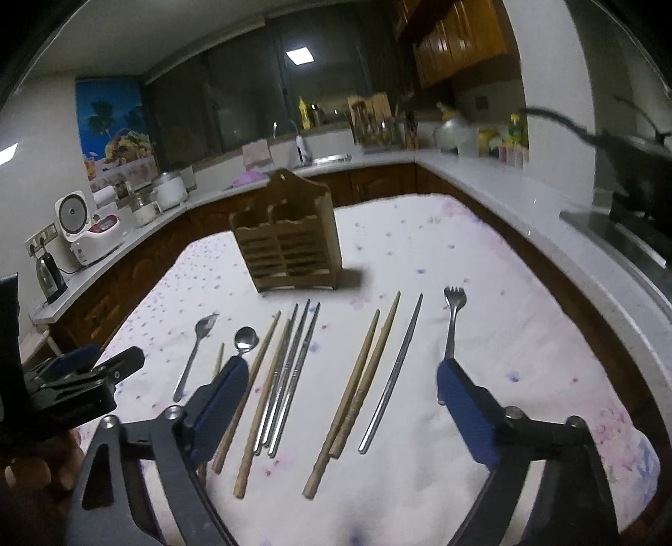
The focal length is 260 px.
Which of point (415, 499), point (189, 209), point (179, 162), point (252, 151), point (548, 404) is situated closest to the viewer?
point (415, 499)

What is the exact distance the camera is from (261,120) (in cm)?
168.5

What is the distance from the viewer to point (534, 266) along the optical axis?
350 mm

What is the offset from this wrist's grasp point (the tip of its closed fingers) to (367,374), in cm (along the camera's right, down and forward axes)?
(2.5, 5.0, 12.1)

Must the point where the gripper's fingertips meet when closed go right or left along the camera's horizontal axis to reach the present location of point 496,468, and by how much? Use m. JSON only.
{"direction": "right", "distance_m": 0.040}

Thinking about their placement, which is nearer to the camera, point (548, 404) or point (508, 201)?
point (548, 404)

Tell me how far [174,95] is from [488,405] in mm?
2758

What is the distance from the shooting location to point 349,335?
0.301 m

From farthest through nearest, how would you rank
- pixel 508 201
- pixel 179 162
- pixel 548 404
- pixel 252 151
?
pixel 179 162 → pixel 252 151 → pixel 508 201 → pixel 548 404

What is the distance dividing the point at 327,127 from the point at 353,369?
1.794 metres

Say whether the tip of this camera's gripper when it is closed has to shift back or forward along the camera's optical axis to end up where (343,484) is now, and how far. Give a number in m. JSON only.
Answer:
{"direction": "forward", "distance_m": 0.030}

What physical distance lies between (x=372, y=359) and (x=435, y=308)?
0.108 metres

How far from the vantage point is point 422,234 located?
1.574 feet

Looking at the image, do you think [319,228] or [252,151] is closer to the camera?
[319,228]

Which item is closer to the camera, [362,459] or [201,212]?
[362,459]

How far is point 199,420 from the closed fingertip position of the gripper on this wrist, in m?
0.080

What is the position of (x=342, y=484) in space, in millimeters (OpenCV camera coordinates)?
(1, 153, 160)

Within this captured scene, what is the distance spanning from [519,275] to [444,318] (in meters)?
0.160

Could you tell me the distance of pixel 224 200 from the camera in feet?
4.465

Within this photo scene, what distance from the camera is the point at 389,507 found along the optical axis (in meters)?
0.136

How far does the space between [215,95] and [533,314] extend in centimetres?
247.7

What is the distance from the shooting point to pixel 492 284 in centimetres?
32.2

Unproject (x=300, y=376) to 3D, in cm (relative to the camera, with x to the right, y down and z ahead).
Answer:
(-4.4, 9.4, 26.2)

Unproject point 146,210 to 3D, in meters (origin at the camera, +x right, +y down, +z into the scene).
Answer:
(-1.250, -0.500, 1.261)

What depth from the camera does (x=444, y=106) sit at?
143.9 cm

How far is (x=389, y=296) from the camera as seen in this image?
0.348 meters

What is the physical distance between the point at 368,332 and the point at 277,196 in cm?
24.3
